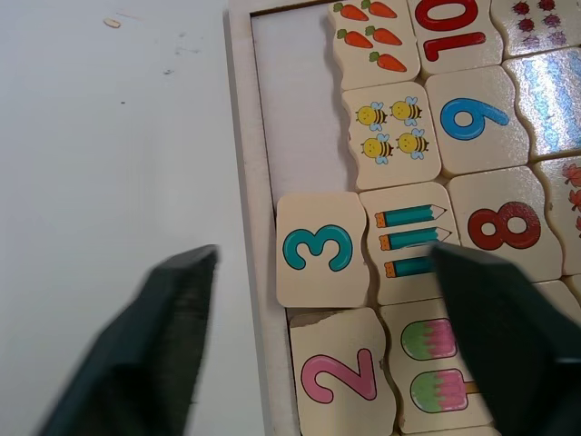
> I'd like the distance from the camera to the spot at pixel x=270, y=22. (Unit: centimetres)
Around 13.6cm.
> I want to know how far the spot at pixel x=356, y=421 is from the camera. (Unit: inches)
Around 4.0in.
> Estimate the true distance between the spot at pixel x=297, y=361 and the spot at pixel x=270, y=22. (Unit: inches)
Around 4.8in.
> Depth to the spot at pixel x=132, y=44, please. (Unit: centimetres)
Around 14.1cm.
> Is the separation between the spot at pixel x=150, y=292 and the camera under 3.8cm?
Nope.
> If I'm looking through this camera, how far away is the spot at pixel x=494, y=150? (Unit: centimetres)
Around 11.3cm.
